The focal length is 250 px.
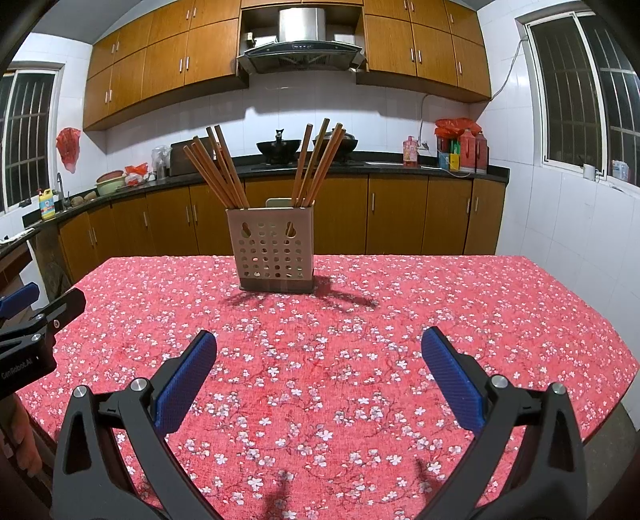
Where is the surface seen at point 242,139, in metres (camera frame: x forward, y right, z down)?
(1.773, -0.631, -0.980)

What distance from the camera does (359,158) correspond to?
74.49 inches

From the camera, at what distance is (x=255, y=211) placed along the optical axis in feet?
1.128

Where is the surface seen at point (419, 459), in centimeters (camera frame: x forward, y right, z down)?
(14.6, 8.4, 17.0)

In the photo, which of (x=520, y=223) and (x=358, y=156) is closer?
(x=520, y=223)

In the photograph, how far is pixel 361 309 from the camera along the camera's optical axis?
360mm

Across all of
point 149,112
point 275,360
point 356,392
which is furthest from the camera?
point 149,112

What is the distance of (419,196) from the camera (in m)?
1.481

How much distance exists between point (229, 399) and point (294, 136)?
1948 mm

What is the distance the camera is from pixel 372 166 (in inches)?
56.13

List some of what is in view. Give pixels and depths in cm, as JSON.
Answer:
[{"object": "perforated holder", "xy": [272, 249], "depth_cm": 37.3}, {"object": "floral tablecloth", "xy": [320, 400], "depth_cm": 21.5}]

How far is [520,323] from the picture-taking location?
0.286m

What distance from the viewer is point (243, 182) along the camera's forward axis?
139.0 cm

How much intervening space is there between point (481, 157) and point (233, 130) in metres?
2.045

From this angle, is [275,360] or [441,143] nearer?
[275,360]

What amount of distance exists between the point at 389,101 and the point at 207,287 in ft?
6.685

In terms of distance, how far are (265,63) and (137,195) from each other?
1.321 metres

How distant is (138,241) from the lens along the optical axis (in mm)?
1480
